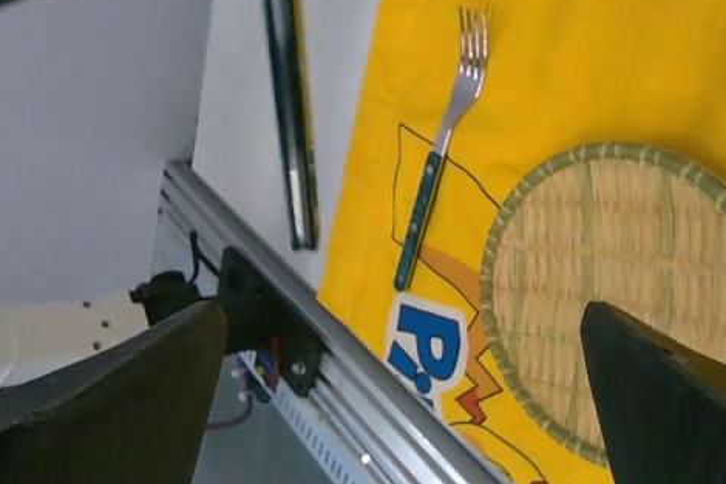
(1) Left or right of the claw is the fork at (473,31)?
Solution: Right
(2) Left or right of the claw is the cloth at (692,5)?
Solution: Right
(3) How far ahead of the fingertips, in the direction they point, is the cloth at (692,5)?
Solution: 19.6 cm
